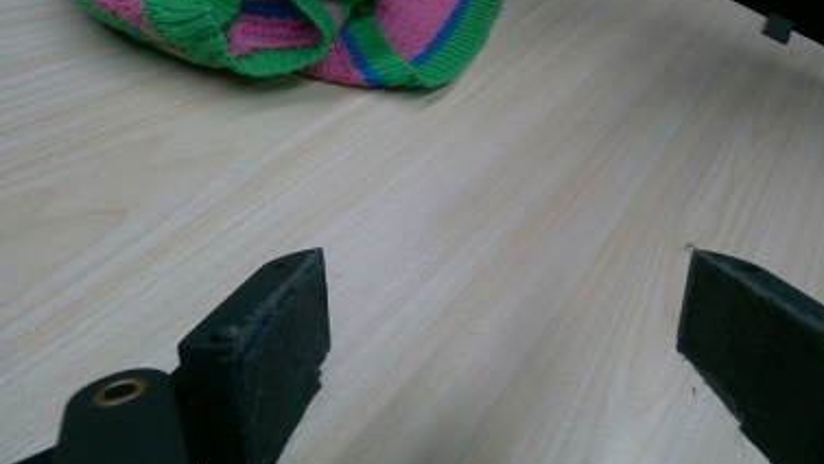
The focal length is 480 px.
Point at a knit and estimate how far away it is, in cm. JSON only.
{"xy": [387, 36], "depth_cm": 23.7}
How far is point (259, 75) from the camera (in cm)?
19.0
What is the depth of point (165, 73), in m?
0.194
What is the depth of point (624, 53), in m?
0.295
